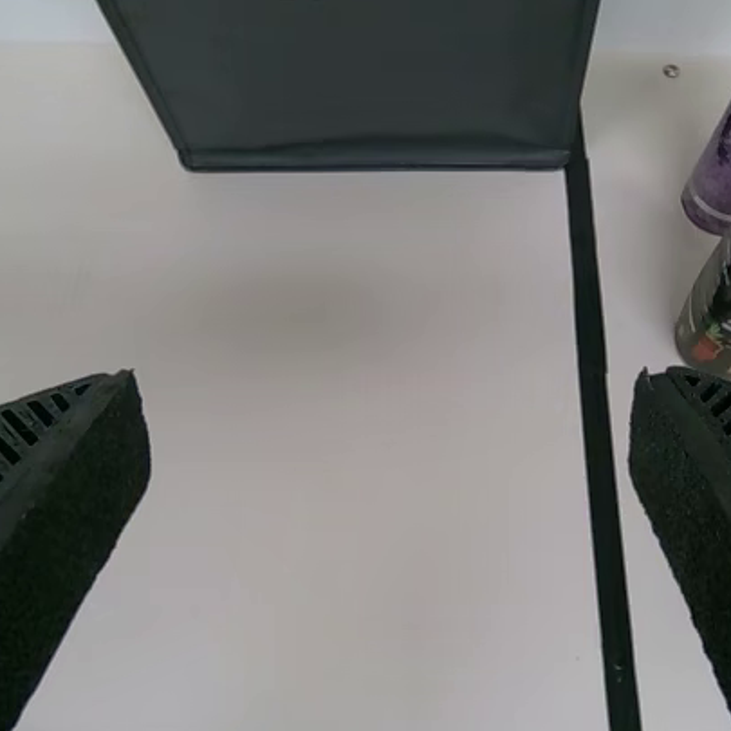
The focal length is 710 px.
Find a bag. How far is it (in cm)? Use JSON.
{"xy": [291, 38], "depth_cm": 40.8}
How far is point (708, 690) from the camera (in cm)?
39.1
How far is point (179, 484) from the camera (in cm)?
43.4
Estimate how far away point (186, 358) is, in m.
0.469
